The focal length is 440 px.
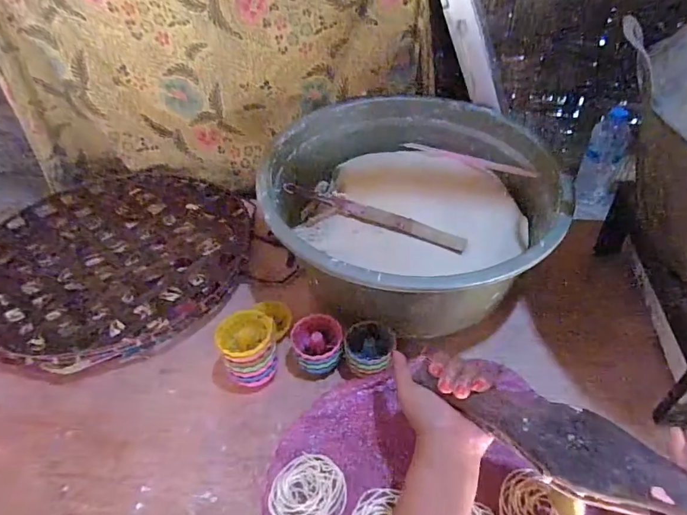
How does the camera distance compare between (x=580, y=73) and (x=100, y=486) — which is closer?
(x=100, y=486)

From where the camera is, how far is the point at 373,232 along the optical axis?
594mm

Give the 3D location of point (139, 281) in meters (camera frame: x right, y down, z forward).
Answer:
(-0.293, 0.035, 0.674)

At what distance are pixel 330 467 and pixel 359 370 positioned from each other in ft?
0.366

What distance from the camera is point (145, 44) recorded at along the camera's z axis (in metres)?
0.750

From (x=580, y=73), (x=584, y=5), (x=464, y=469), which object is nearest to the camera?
(x=464, y=469)

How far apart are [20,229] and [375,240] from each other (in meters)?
0.569

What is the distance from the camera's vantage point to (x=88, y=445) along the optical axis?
53.0 cm

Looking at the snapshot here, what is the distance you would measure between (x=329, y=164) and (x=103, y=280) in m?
0.384

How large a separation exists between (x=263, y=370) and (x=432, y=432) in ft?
0.740

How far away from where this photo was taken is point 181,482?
494 mm

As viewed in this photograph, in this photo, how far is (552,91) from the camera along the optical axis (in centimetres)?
81.9

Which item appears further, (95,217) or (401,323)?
(95,217)

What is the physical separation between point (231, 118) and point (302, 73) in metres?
0.157

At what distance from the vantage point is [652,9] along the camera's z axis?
691 mm

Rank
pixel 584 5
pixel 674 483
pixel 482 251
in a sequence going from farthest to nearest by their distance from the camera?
1. pixel 584 5
2. pixel 482 251
3. pixel 674 483

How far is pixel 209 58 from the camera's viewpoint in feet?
2.464

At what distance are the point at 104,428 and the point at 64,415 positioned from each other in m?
0.048

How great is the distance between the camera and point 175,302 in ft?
2.084

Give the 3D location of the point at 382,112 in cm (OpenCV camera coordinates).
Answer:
(6.9, -24.9, 75.6)

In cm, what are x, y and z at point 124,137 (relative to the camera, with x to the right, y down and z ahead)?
(-39.0, -21.5, 83.7)

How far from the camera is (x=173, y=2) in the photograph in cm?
70.4
